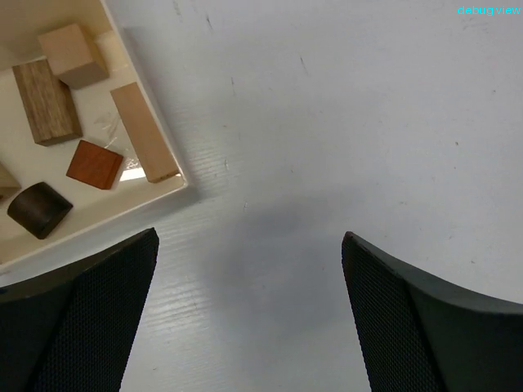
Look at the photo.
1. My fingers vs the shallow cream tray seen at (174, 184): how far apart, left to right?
6.7 centimeters to the left
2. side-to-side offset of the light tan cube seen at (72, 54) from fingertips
13.3 centimeters to the left
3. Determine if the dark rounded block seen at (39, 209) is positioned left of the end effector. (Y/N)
Y
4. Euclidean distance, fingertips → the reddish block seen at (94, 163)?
roughly 15.9 centimeters
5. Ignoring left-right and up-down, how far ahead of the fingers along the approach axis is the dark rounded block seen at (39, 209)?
roughly 5.9 centimeters
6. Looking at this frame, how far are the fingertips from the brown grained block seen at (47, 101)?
roughly 19.8 centimeters
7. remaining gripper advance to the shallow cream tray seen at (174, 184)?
roughly 9.6 centimeters
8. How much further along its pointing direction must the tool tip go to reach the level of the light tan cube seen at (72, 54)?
roughly 14.4 centimeters
